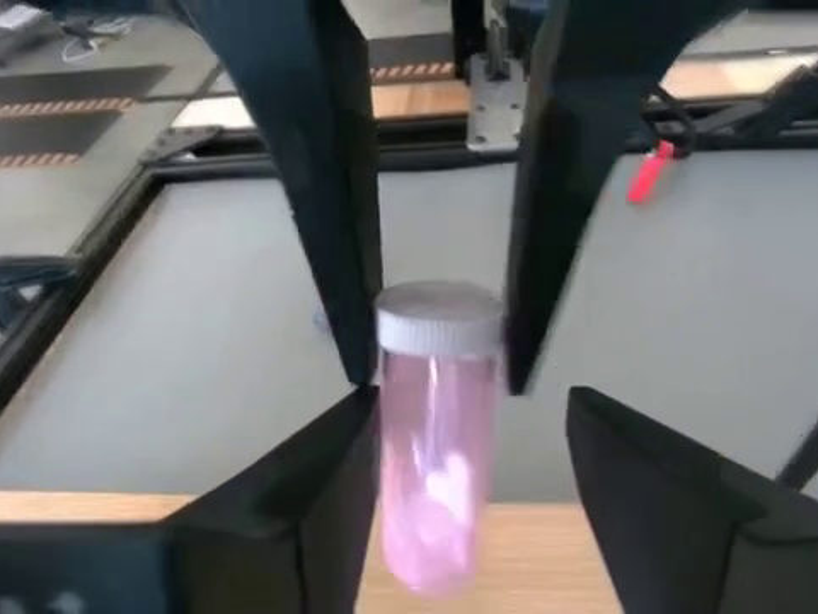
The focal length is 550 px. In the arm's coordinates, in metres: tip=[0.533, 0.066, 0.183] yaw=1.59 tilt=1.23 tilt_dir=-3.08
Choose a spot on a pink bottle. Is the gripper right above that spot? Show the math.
Pink bottle: pixel (438, 318)
Spot straight below the gripper: (476, 408)
Offset right in the image ≈ -0.005 m
Offset up in the image ≈ 0.000 m
Image right, in the arm's axes = (cos(yaw), sin(yaw)) = (cos(1.59), sin(1.59)) = (-0.019, 1.000)
Image up, in the arm's axes = (-sin(yaw), cos(yaw)) = (-1.000, -0.019)
Move = offset right · image right + offset up · image up = -0.005 · (-0.019, 1.000) + 0.000 · (-1.000, -0.019) = (0.000, -0.005) m
Target = tip + move = (0.533, 0.066) + (0.000, -0.005) = (0.533, 0.061) m
Length of the move = √(0.000² + (-0.005)²) = 0.005 m
Lined up (within 0.02 m)? 0.005 < 0.02, so yes
